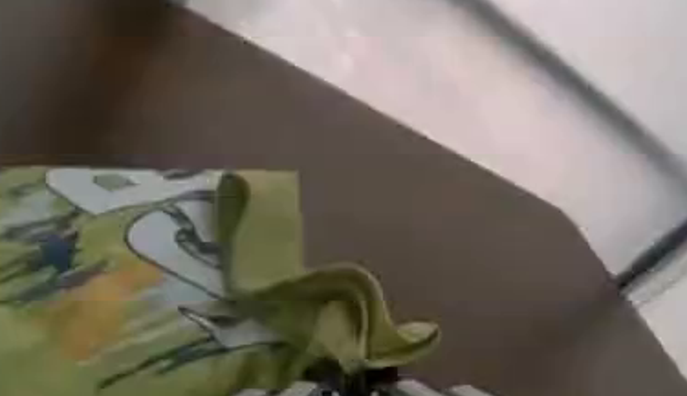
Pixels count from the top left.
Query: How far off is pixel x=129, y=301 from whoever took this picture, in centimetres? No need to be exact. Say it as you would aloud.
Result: twenty-seven centimetres
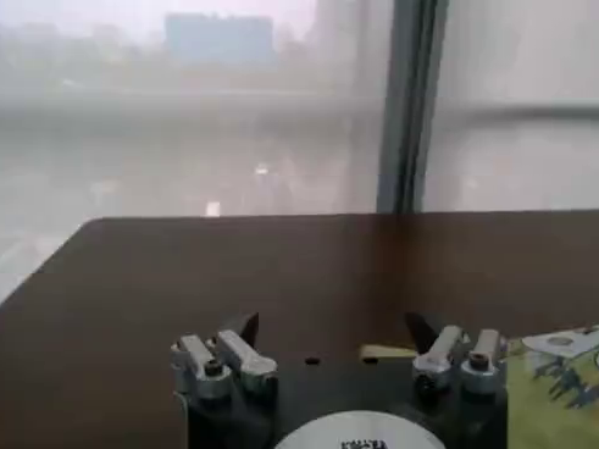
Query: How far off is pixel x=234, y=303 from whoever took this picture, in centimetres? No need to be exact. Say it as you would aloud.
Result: forty-three centimetres
